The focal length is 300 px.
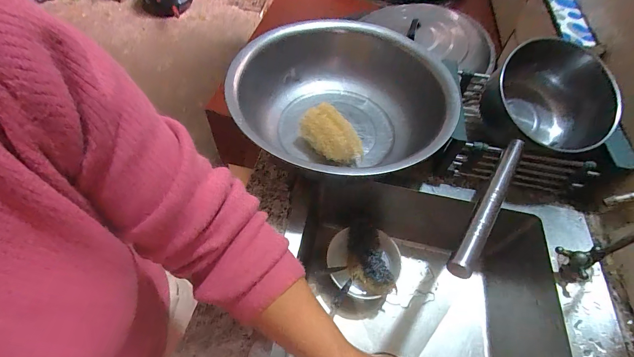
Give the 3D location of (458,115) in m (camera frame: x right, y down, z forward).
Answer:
(0.186, -0.083, 0.398)

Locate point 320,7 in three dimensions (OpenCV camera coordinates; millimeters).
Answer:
(11, -578, 1022)

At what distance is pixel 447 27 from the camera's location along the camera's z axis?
2.340ft

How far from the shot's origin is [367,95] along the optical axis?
56.2 cm

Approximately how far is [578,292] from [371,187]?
29.5 centimetres

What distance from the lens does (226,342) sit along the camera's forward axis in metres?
0.354

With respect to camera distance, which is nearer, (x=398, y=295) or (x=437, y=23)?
(x=398, y=295)

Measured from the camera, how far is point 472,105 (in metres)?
0.520

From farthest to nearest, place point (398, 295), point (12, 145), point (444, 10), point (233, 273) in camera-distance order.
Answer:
point (444, 10), point (398, 295), point (233, 273), point (12, 145)

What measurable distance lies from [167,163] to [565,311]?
47.7 centimetres

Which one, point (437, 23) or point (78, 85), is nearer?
point (78, 85)

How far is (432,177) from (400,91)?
159mm

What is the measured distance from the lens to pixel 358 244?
1.766 ft

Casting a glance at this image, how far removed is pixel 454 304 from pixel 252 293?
16.50 inches

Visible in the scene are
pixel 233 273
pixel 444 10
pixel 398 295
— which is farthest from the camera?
pixel 444 10

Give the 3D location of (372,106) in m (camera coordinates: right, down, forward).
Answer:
(0.103, -0.133, 0.561)

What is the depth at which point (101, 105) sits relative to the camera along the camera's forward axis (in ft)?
0.528

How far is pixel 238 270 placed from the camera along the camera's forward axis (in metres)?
0.253

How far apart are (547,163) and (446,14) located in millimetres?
457

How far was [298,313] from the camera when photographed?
0.265 m

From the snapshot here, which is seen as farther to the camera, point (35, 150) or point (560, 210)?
point (560, 210)

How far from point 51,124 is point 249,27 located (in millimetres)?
1424

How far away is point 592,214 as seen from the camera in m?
0.435
